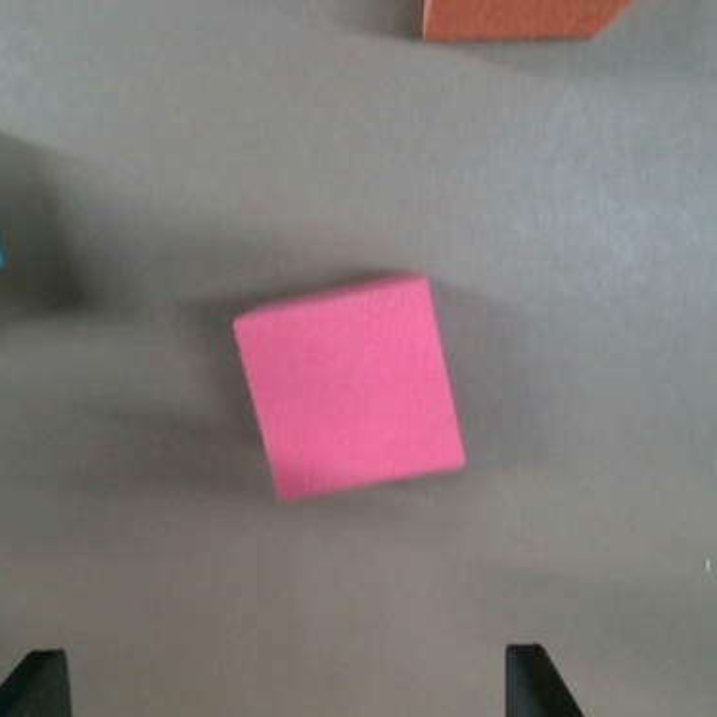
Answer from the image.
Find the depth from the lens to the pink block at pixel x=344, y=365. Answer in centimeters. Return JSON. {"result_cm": 22.2}
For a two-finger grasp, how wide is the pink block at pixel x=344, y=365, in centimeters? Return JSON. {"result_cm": 5.9}
